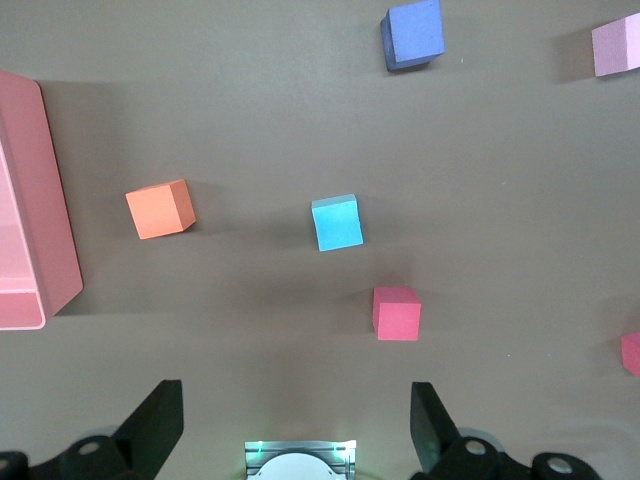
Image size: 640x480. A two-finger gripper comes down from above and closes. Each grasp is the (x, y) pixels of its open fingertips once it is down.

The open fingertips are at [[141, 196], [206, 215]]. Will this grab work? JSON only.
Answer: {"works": false, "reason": "finger_hits_object"}

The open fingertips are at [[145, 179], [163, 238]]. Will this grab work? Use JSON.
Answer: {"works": true}

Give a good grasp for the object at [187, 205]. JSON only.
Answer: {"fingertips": [[150, 179], [173, 235]]}

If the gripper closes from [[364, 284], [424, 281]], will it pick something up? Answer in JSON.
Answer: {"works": false, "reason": "misses"}

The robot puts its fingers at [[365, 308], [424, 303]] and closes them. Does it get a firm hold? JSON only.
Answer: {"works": true}

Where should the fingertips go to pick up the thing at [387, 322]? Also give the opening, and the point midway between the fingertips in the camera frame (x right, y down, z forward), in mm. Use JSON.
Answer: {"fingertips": [[366, 313], [422, 309]], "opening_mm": 84, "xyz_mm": [106, 99, 575]}

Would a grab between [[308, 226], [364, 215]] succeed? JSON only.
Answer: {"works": true}

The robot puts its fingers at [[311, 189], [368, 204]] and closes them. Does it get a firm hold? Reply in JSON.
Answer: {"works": false, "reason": "slips"}

